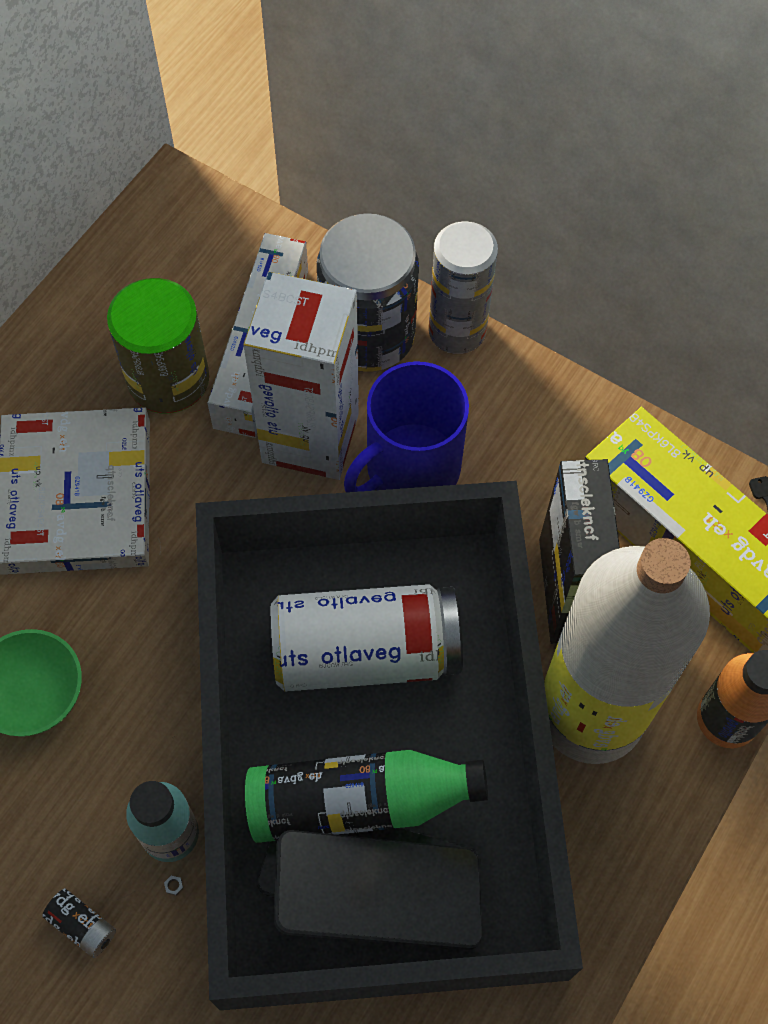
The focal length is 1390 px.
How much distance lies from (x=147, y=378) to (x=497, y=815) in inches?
18.24

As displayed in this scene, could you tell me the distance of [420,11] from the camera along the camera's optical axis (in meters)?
1.304

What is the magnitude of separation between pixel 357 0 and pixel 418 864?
818 mm

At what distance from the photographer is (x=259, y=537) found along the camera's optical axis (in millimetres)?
1155

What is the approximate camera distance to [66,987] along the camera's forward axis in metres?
1.032

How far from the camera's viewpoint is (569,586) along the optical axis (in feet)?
3.403

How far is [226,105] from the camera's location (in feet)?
8.269

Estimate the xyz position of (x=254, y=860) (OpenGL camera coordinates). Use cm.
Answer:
(-10.0, -26.8, -106.9)

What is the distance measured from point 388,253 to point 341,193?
505mm

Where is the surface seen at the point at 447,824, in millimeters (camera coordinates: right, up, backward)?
(49, -243, -1082)

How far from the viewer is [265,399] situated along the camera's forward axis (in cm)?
110.9

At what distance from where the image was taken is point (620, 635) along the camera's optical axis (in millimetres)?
884

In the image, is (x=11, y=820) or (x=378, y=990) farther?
(x=11, y=820)

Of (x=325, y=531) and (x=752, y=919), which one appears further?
(x=752, y=919)

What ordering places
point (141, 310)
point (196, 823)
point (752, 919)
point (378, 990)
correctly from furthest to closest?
point (752, 919), point (141, 310), point (196, 823), point (378, 990)

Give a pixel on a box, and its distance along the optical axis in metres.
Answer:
(575, 534), 1.027 metres

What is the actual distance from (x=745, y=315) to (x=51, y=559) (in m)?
0.721

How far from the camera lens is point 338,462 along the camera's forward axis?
1179 millimetres
